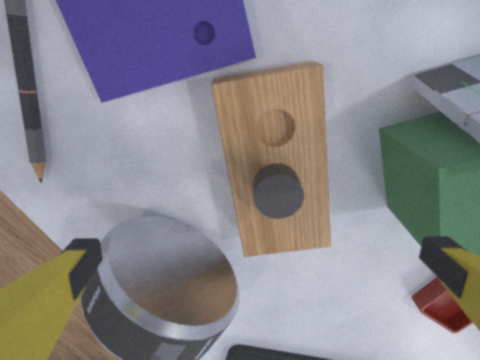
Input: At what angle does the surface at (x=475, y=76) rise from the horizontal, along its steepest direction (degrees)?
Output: 75
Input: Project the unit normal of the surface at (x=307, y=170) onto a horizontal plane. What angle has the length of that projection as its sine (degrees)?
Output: 0
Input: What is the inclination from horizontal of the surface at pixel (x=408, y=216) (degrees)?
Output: 90
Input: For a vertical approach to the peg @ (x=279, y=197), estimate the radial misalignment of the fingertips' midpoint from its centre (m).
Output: 0.019
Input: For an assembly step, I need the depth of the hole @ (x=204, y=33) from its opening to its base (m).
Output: 0.006
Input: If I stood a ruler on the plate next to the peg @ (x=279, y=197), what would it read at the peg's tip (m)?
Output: 0.015
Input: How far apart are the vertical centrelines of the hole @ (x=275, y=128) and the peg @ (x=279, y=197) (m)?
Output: 0.032
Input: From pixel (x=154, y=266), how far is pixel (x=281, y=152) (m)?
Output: 0.090
